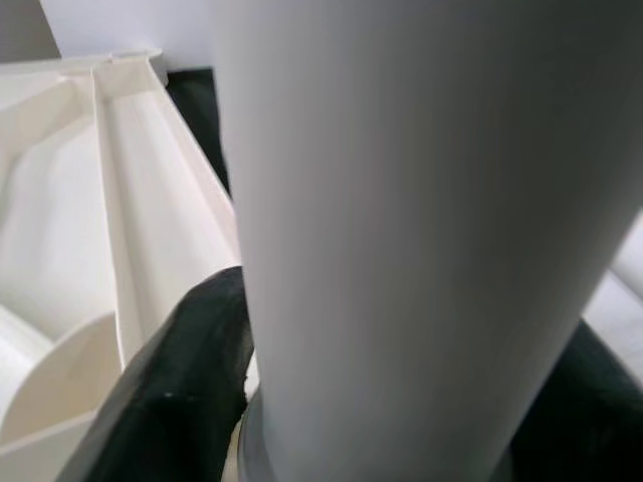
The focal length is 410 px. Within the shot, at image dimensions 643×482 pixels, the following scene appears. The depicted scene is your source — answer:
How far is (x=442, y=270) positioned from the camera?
46mm

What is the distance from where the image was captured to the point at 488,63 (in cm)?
3.8

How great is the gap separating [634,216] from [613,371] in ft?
0.084

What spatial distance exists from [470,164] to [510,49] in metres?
0.011

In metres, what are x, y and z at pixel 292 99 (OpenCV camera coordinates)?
(-0.003, -0.014, 0.043)

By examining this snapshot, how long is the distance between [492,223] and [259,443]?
5.1cm

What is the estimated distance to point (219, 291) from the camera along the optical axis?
0.239ft

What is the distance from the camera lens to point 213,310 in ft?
0.226

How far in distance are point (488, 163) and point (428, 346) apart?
0.024 m

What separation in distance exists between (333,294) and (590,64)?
36 mm

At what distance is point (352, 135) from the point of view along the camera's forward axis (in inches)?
1.63

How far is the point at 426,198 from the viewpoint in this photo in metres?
0.043

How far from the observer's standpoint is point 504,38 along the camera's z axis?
0.120 feet

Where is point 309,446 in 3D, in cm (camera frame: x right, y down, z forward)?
(-0.1, 3.1, 5.9)

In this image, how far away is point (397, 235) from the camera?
0.045 meters

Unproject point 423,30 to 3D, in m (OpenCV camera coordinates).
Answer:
(0.010, -0.019, 0.037)

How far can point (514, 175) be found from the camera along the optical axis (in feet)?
0.136
